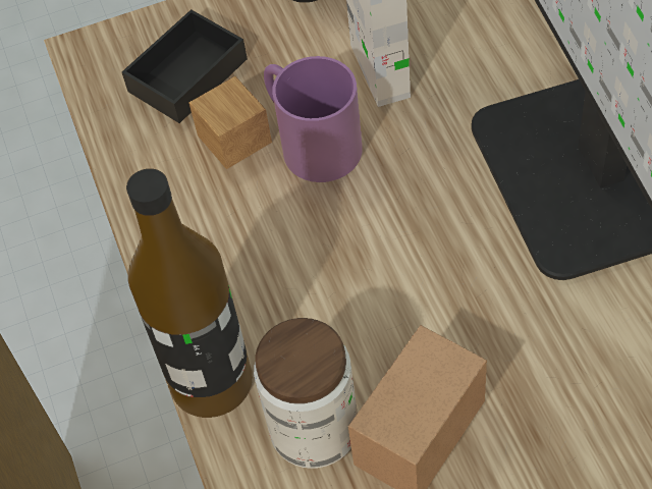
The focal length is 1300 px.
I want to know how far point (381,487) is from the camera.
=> About 1.116 m.
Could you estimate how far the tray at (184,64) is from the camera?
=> About 1.401 m.
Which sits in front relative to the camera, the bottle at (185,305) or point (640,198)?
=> The bottle at (185,305).
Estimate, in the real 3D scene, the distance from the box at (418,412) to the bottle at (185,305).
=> About 0.213 m.
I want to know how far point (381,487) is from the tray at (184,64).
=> About 0.532 m.
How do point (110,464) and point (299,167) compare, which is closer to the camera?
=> Point (299,167).
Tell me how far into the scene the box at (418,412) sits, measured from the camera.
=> About 1.067 m.
